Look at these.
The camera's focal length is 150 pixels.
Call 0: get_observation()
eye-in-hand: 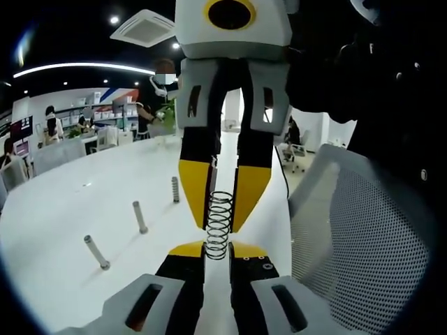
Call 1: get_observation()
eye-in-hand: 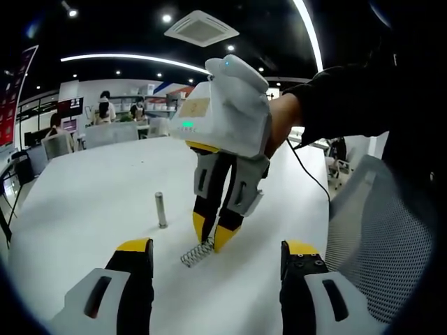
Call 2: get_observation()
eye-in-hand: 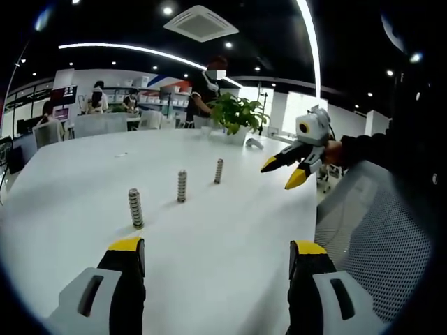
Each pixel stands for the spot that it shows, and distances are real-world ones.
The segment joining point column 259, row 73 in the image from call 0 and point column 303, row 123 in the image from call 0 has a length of 515.7 cm.
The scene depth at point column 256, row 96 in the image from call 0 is 8.8 cm.
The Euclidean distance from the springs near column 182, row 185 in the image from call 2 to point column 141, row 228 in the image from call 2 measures 10.2 cm.
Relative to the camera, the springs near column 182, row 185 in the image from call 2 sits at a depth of 24.8 cm.
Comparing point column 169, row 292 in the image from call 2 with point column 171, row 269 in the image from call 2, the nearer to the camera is point column 169, row 292 in the image from call 2.
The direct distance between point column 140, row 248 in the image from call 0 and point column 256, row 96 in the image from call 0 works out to 23.9 cm.
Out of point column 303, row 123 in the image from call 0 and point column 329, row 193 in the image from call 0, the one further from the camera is point column 303, row 123 in the image from call 0.
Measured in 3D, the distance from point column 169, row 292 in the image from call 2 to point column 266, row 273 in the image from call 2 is 11.0 cm.
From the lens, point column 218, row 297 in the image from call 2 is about 10.6 cm away.
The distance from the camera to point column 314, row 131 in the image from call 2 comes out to 25.9 cm.
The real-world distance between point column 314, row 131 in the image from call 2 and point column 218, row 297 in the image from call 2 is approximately 32.7 cm.
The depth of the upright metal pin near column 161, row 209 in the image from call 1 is 19.4 cm.
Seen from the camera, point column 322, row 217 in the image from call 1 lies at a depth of 25.1 cm.
